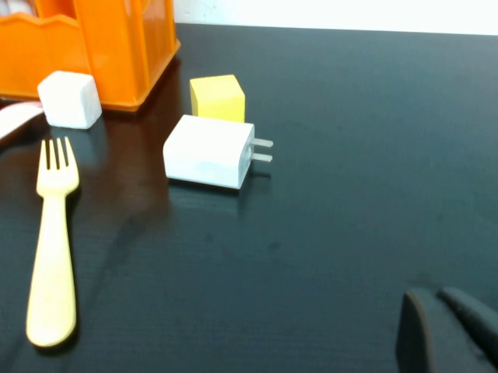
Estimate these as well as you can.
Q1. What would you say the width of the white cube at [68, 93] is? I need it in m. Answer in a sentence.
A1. Width-wise, the white cube at [68, 93] comes in at 0.046 m.

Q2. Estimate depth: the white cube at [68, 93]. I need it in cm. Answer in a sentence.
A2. In this image, the depth of the white cube at [68, 93] is roughly 39.3 cm.

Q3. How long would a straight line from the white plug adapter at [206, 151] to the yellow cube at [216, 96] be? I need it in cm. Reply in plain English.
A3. Straight-line distance, the white plug adapter at [206, 151] to the yellow cube at [216, 96]: 6.7 cm.

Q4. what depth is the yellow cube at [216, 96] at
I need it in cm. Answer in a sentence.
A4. In camera coordinates, the yellow cube at [216, 96] has a depth of 37.9 cm.

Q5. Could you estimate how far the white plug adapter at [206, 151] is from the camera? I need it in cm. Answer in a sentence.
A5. Along the camera's viewing axis, the white plug adapter at [206, 151] is 33.3 cm out.

